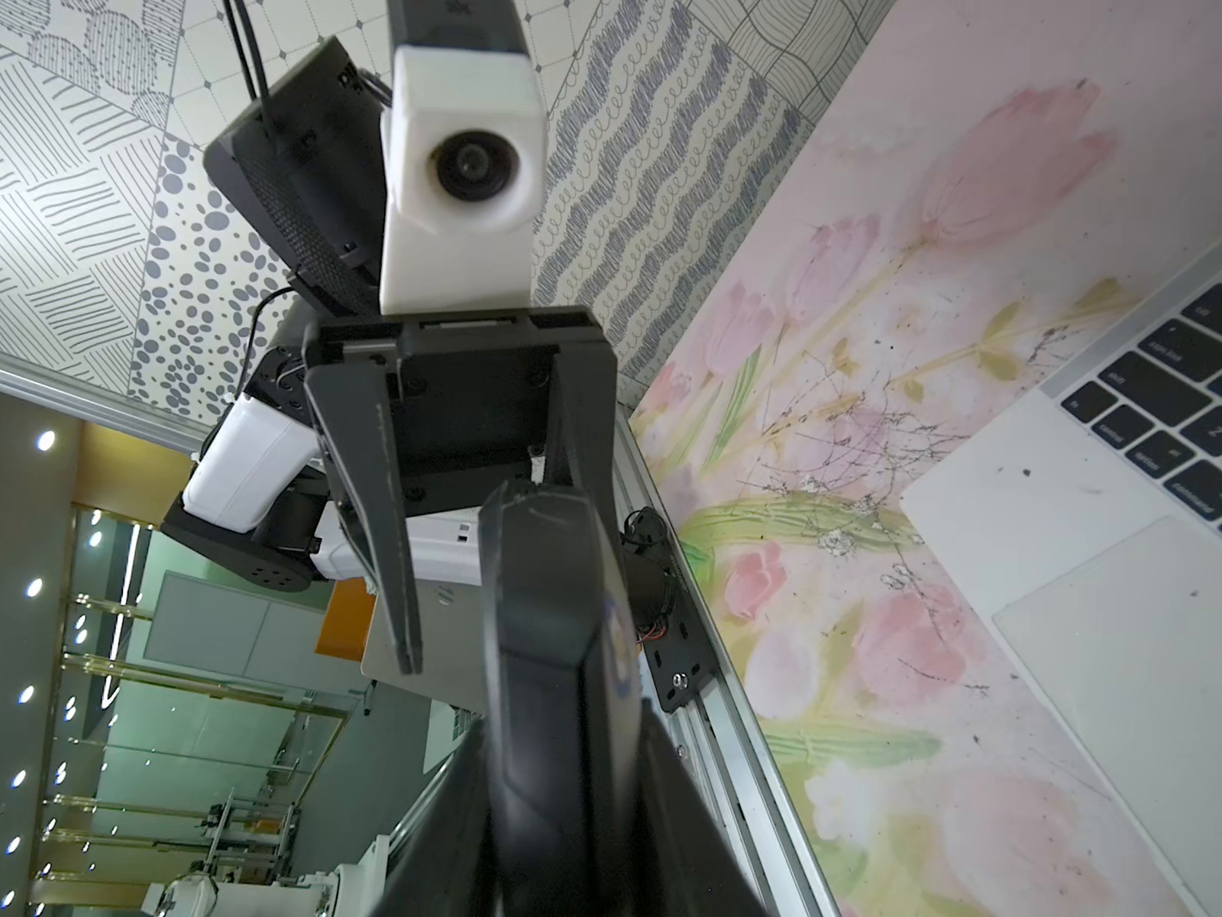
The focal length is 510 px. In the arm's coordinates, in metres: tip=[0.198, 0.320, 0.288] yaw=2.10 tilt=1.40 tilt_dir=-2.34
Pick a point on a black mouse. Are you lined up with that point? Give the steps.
Black mouse: pixel (547, 715)
Where the gripper would land if it went straight down: (1165, 889)
Error right in the picture ~ 0.032 m (as if seen from straight overhead; perspective puts the point's pixel left of the landing spot)
Error up in the picture ~ -0.009 m (as if seen from straight overhead; perspective puts the point's pixel above the landing spot)
Picture right, in the arm's axes = (cos(yaw), sin(yaw)) = (cos(2.10), sin(2.10)) = (-0.505, 0.863)
Picture up, in the arm's axes = (-sin(yaw), cos(yaw)) = (-0.863, -0.505)
Move = error right * picture right + error up * picture up = 0.032 * (-0.505, 0.863) + (-0.009) * (-0.863, -0.505) = (-0.008, 0.032) m
Target = tip + move = (0.198, 0.320) + (-0.008, 0.032) = (0.190, 0.352) m
Distance to move = sqrt((-0.008)**2 + 0.032**2) = 0.033 m
Lined up (within 0.02 m)? 0.033 >= 0.02, so no
